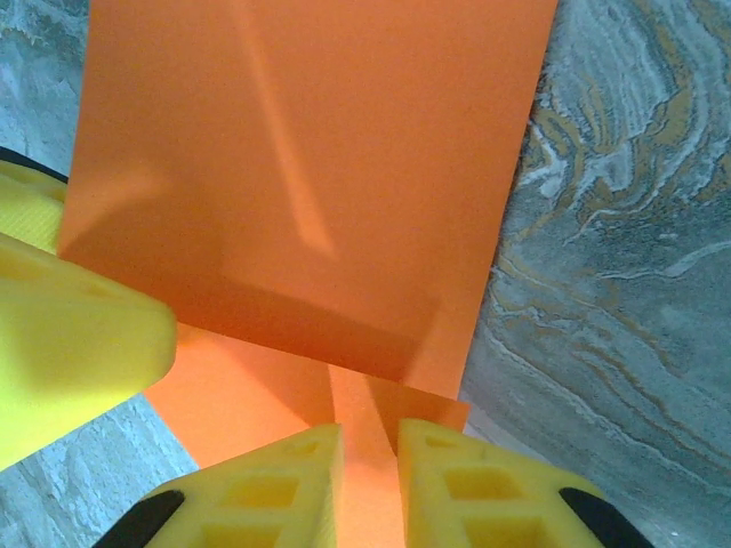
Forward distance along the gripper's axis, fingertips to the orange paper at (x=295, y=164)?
Close to 1.5in.
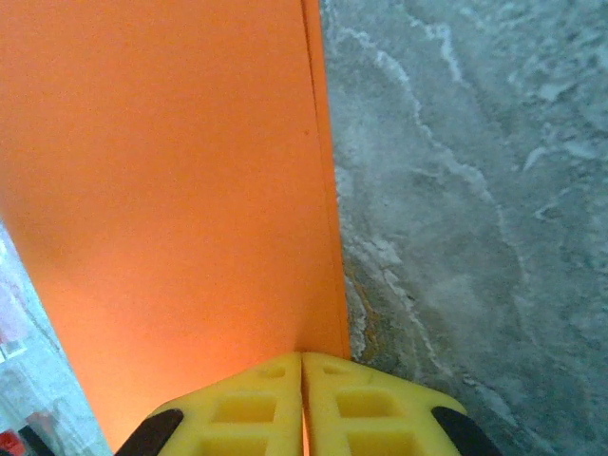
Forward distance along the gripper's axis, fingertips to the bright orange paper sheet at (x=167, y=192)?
Close to 0.7in.
